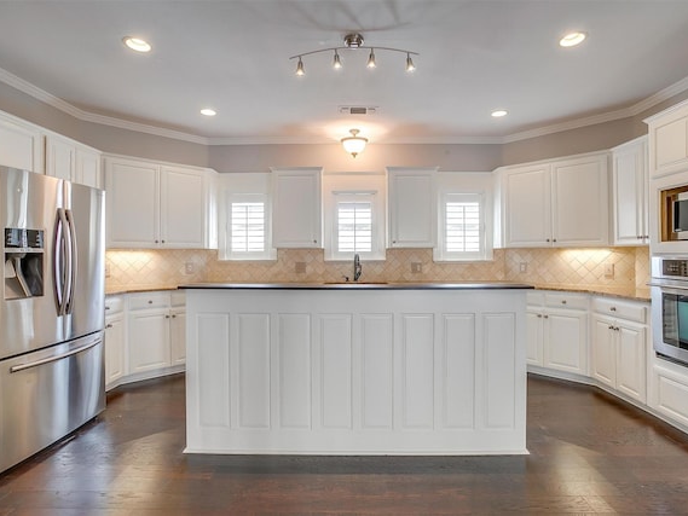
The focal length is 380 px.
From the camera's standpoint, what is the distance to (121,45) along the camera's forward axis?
105 inches

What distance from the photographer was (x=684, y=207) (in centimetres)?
257

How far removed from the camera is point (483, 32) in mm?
2473

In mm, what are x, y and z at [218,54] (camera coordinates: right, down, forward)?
(-904, -1465, 2791)

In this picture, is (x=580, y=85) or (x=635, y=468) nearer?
(x=635, y=468)

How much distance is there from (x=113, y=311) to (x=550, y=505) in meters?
3.75

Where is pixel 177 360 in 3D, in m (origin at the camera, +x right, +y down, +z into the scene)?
(-1.81, 1.12, 4.22)

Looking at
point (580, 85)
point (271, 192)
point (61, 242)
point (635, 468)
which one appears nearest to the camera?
point (635, 468)

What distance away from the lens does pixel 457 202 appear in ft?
15.5

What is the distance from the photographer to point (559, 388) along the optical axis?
3.64m

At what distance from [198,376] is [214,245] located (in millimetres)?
2439

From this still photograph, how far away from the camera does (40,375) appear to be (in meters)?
2.56

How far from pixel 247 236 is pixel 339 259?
3.86 feet

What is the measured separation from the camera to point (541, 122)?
4.15 meters

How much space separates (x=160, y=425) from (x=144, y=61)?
274 cm

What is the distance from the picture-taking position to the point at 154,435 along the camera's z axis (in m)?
2.80

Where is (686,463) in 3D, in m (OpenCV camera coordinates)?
(2.10, 1.26, 2.29)

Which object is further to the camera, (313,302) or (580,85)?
(580,85)

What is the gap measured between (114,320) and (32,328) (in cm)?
123

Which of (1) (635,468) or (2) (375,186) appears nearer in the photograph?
(1) (635,468)

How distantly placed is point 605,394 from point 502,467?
1.88m

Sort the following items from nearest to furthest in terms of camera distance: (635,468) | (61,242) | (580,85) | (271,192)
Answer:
1. (635,468)
2. (61,242)
3. (580,85)
4. (271,192)

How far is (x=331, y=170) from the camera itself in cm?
478
